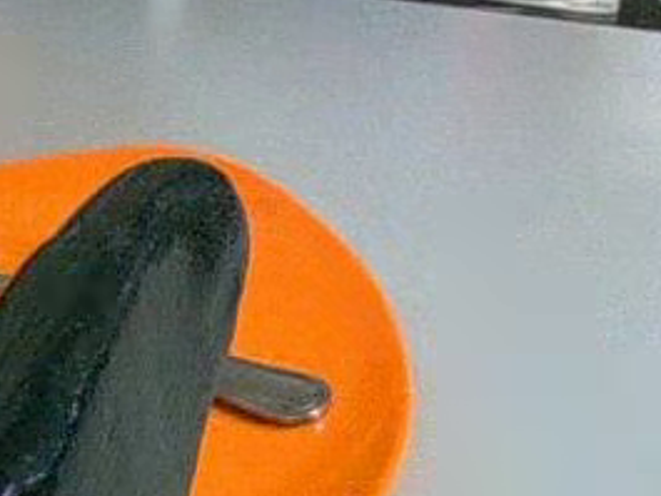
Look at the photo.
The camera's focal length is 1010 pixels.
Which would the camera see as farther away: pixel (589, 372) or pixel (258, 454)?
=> pixel (589, 372)
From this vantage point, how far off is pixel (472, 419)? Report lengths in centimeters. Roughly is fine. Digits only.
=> 27
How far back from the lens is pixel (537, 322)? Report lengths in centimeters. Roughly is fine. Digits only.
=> 32
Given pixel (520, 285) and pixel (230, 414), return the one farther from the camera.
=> pixel (520, 285)
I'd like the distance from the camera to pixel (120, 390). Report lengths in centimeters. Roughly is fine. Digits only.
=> 7
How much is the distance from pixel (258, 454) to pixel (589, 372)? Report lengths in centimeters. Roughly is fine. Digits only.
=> 10
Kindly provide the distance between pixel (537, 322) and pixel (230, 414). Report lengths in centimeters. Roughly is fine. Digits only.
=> 11
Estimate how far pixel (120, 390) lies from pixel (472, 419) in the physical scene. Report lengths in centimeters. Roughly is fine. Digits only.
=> 20
